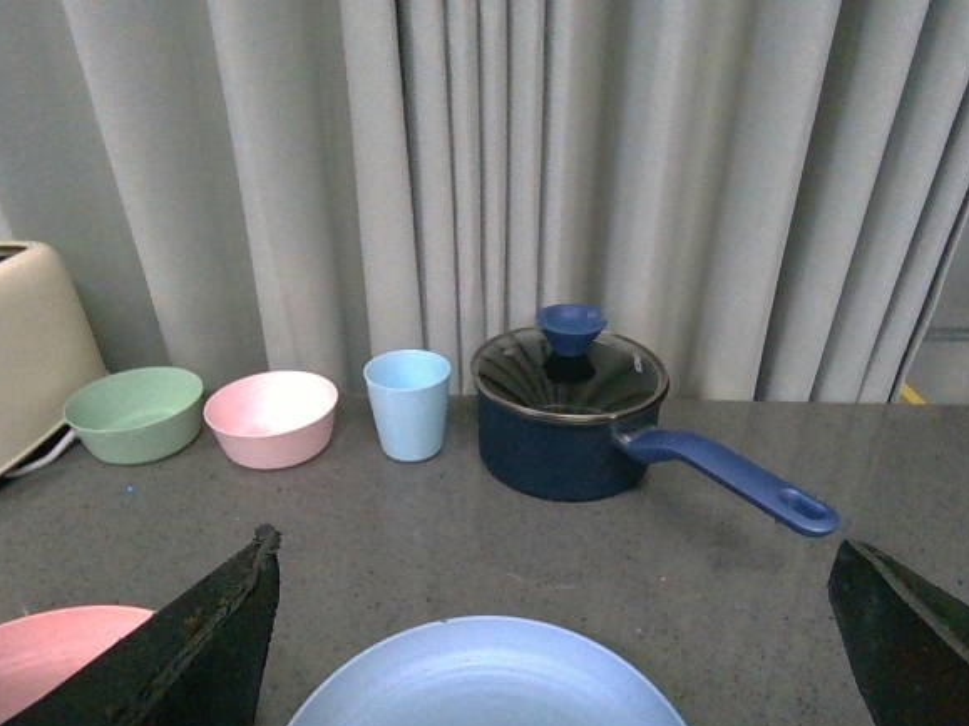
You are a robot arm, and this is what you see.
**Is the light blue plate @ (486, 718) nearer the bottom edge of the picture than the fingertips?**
yes

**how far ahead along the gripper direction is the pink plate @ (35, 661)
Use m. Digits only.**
0.181

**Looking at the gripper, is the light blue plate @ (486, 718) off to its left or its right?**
left

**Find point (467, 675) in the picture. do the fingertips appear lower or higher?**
higher

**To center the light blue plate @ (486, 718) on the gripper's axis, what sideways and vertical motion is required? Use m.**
0.013 to the left and 0.270 down

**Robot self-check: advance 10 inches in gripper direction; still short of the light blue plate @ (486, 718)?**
no

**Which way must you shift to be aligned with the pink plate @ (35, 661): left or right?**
left

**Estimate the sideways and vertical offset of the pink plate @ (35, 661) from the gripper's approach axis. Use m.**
0.274 to the left and 0.248 down

